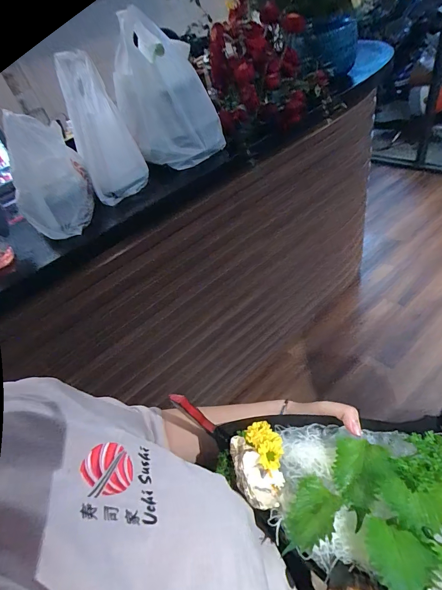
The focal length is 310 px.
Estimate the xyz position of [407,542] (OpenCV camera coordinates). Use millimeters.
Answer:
(170, 226, 286)

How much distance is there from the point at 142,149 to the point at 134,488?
2.675 feet

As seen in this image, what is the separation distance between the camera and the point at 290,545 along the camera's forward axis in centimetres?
29.5

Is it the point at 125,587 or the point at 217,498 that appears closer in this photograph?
the point at 125,587

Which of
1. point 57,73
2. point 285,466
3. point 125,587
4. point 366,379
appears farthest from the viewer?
point 366,379

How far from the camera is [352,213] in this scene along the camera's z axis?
4.677ft

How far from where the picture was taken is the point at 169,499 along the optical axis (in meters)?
0.23

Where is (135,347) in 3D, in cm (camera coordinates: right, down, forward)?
(-28.1, 17.1, 102.7)

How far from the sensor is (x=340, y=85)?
3.198ft

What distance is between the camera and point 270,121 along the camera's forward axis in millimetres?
901

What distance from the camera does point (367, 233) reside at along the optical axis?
2.15m

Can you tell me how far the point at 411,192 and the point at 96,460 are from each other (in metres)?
2.90

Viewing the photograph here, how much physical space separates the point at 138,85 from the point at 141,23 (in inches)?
5.44

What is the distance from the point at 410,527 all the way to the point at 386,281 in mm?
1811

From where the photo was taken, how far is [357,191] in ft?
4.62

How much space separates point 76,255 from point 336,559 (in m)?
0.74

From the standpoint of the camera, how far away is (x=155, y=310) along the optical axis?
1.03 meters

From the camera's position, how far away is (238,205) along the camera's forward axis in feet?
3.36

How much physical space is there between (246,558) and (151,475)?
90 millimetres

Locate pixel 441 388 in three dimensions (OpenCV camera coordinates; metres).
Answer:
(0.983, 0.415, 1.396)

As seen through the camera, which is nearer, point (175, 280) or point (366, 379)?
point (175, 280)

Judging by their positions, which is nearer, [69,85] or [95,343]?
[69,85]

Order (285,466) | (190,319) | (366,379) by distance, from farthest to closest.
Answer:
(366,379) → (190,319) → (285,466)
